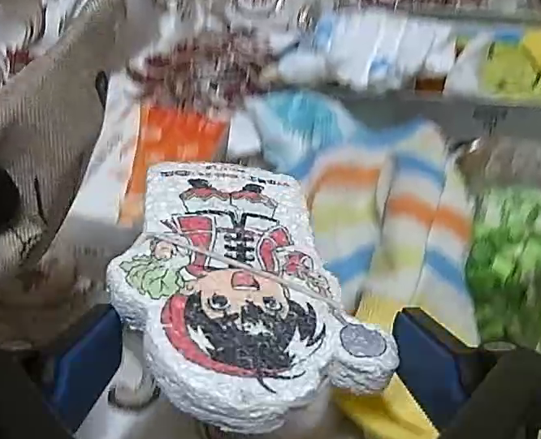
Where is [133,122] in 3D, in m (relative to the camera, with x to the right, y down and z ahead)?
(-0.086, -0.061, 0.369)

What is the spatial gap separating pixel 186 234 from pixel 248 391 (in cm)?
5.0

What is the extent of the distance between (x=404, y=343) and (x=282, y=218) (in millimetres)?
52

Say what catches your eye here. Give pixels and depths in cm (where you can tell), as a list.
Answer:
- white cartoon-figure cushion (243,299): 14.1 cm
- striped sock (397,226): 24.7 cm
- cloth (32,145)
- orange-white pack (170,145): 34.9 cm

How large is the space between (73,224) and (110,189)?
0.03 metres

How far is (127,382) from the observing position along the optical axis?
0.777 feet

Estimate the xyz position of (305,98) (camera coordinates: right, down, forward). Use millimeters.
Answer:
(23, -78, 385)

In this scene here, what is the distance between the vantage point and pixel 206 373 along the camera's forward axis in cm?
12.4

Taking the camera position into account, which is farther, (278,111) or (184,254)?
(278,111)

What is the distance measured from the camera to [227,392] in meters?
0.12

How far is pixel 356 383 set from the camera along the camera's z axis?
0.438 ft

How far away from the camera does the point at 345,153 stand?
30.5 cm

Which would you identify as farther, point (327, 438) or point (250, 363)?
point (327, 438)

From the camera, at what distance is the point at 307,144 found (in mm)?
367

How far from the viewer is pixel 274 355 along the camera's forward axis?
0.427 ft

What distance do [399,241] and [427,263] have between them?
0.051ft

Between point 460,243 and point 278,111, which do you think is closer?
point 460,243

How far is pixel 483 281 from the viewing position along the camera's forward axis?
26.5cm
